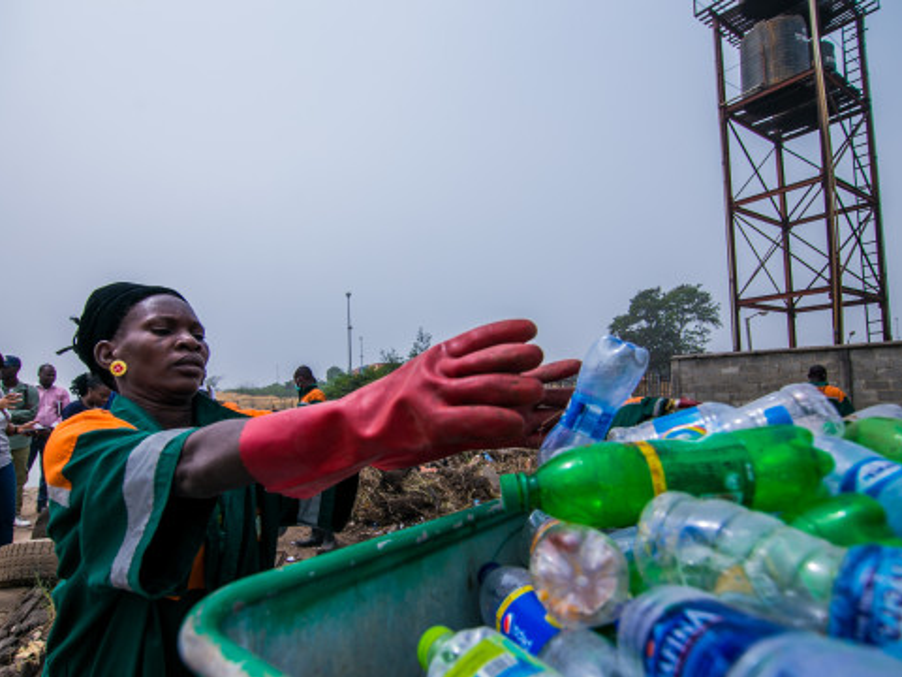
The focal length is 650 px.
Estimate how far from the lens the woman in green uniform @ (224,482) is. About 0.862 m from the camera.
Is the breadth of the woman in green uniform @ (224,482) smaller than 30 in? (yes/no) Yes
